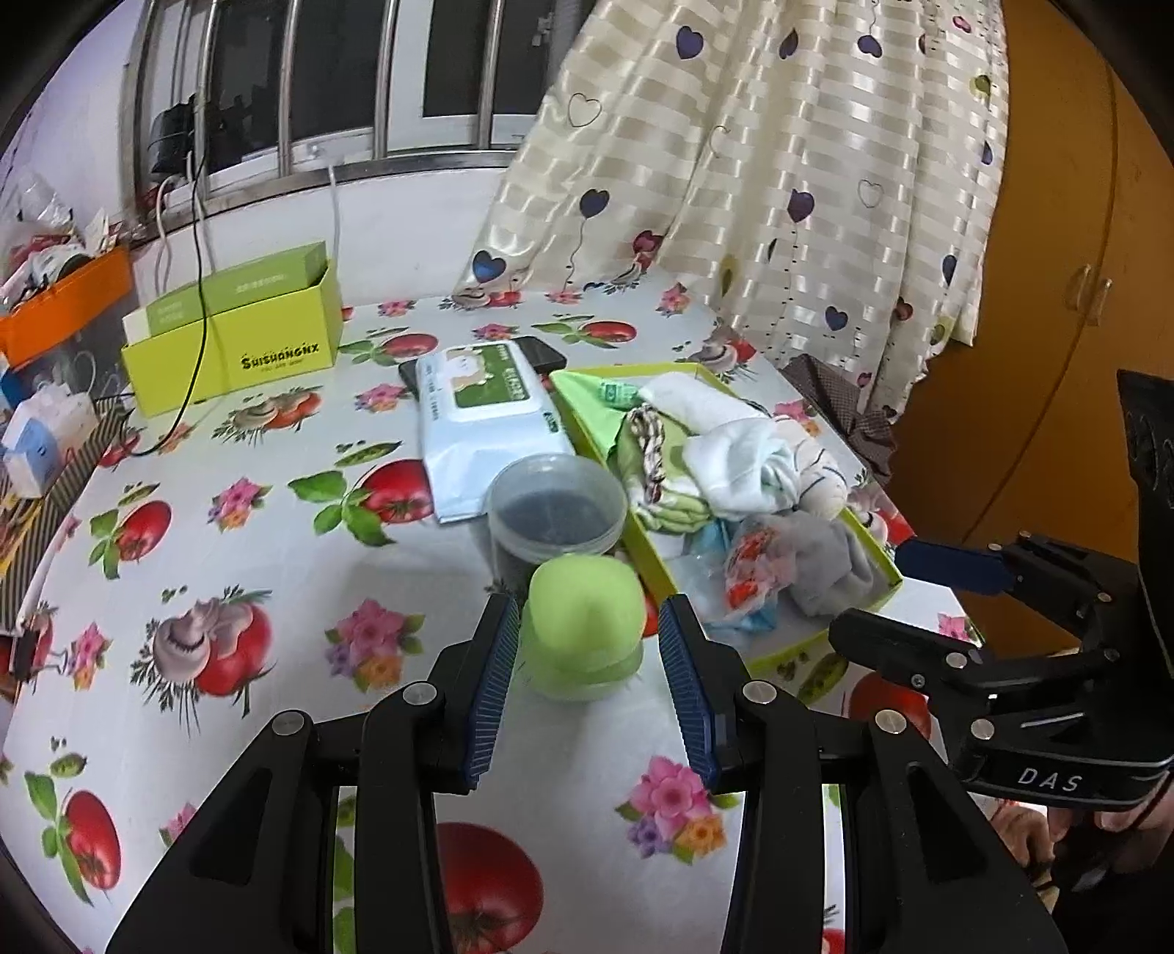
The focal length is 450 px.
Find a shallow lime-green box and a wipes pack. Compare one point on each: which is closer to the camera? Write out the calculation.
Shallow lime-green box: pixel (283, 336), depth: about 37.8 cm
Wipes pack: pixel (486, 409), depth: about 27.1 cm
Comparison: 27.1 < 37.8
Closer: wipes pack
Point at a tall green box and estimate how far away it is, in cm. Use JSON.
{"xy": [291, 269], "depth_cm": 34.0}
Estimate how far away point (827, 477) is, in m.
0.259
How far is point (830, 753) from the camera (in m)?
0.063
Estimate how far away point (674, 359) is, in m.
0.495
